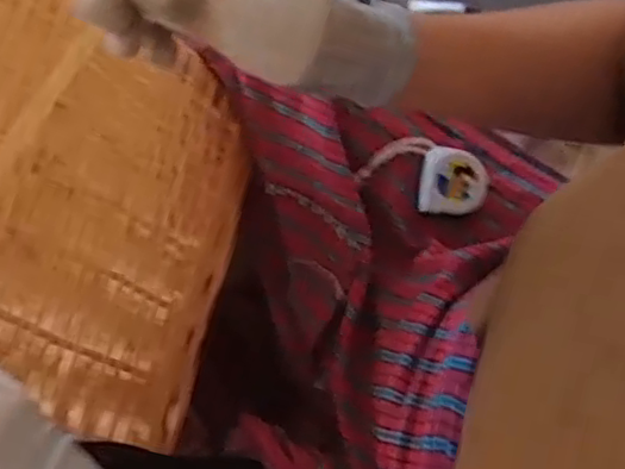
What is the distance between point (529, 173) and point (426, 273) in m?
0.130

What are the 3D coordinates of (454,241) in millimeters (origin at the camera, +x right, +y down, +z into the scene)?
(113, 5, 601)

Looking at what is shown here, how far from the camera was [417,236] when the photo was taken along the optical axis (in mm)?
601

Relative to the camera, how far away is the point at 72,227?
21.22 inches

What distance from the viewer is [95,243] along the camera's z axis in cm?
55.4

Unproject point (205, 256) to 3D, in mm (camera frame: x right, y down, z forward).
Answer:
(-90, 19, 631)

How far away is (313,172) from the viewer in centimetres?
61.7

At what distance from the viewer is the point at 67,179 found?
0.538m

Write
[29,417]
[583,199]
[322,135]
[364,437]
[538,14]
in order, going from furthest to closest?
[322,135] > [364,437] > [538,14] > [29,417] > [583,199]

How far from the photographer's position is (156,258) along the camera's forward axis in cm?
59.7

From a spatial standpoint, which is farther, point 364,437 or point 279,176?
point 279,176

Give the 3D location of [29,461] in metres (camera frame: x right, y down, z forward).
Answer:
(-0.142, 0.114, 0.374)

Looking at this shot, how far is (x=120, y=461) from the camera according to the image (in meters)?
0.506

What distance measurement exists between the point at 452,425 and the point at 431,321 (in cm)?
8.9

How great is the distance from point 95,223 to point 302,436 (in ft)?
1.474

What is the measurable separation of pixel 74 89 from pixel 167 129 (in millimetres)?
97

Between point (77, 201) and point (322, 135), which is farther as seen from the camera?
point (322, 135)

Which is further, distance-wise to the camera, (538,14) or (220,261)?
(220,261)

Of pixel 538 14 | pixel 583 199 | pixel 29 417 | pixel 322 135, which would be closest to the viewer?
pixel 583 199

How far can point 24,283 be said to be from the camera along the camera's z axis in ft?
1.665

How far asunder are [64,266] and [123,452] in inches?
5.40

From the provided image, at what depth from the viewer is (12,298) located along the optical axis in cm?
50.0
